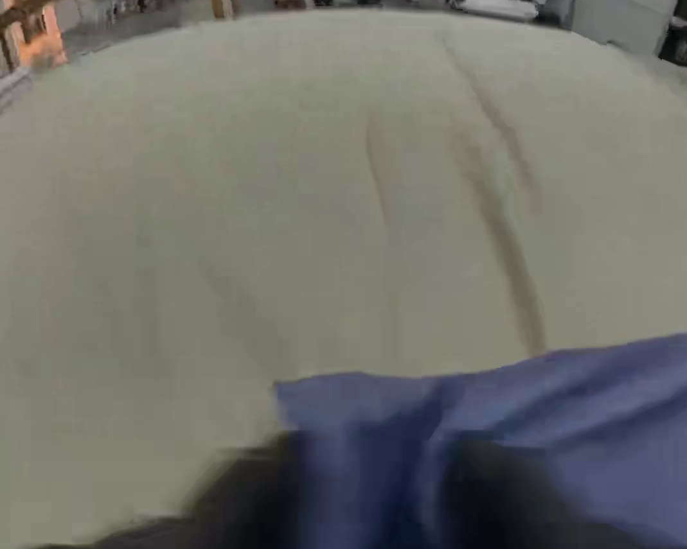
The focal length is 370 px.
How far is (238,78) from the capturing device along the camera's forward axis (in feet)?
1.114

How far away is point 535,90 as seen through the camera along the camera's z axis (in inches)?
12.38

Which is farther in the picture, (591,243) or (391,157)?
(391,157)

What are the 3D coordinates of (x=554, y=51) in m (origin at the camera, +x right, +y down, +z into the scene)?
(0.346, -0.383, 0.470)

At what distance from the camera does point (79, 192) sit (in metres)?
0.222

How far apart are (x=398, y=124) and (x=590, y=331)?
19.0cm

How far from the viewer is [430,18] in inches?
23.11

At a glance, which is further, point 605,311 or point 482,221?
point 482,221

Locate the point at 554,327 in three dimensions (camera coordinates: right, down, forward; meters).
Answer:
(0.088, 0.023, 0.136)

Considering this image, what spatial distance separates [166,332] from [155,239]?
63 mm

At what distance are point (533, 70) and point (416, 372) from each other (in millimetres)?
427

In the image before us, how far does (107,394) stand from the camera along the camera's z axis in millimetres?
125

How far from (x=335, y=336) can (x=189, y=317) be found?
0.210ft

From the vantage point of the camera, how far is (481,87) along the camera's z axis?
31.0cm

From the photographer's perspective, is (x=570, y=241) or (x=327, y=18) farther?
(x=327, y=18)

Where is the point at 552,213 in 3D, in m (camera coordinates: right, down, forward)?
(0.118, -0.035, 0.183)

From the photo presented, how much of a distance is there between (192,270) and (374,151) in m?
0.134

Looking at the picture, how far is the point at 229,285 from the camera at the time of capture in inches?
6.25

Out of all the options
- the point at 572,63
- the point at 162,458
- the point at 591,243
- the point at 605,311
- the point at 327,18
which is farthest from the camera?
the point at 327,18

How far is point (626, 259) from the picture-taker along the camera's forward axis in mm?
159

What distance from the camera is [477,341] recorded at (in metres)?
0.135

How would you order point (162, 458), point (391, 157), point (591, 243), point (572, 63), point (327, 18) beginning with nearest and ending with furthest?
point (162, 458)
point (591, 243)
point (391, 157)
point (572, 63)
point (327, 18)

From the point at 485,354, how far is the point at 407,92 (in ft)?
0.822
